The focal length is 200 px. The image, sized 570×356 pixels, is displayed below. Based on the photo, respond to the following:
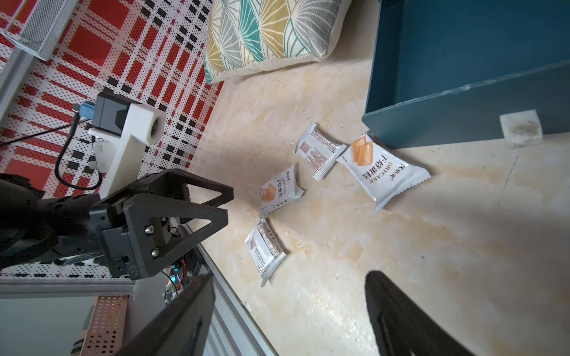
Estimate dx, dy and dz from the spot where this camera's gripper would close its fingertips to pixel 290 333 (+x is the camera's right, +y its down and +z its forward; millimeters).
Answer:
(3, 120, 135)

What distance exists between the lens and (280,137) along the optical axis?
0.365 metres

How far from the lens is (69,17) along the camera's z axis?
51.2cm

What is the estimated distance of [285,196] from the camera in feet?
0.930

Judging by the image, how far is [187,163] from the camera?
75.2 cm

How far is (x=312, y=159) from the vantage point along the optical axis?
0.888 ft

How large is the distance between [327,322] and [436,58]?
0.281 metres

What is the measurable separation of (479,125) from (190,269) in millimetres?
491

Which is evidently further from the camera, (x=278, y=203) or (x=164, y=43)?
(x=164, y=43)

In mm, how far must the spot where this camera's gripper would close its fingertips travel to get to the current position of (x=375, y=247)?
134

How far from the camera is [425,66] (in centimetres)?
21.5

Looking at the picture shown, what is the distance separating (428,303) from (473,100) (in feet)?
0.469

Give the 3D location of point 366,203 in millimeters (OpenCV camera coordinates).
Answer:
(87, 29, 217)

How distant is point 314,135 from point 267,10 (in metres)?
0.171

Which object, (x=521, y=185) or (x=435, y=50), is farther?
(x=435, y=50)

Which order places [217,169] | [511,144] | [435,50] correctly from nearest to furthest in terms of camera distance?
[511,144], [435,50], [217,169]

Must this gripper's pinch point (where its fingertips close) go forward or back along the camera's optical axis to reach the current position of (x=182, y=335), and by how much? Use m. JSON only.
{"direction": "back", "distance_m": 0.025}

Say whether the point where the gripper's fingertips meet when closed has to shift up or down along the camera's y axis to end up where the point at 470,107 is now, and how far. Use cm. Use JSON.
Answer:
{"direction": "up", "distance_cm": 9.4}

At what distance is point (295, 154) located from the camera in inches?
12.10

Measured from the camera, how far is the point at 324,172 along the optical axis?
10.12 inches

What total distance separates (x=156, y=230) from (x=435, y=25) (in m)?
0.347

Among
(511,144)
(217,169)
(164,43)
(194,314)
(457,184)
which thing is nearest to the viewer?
(194,314)

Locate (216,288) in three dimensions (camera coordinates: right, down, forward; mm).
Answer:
(-126, 189, 356)

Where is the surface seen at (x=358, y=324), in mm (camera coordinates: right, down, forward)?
(67, 130, 185)

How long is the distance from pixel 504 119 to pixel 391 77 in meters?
0.113

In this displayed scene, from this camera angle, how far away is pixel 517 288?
5.09 inches

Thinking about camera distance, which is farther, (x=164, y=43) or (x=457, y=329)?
(x=164, y=43)
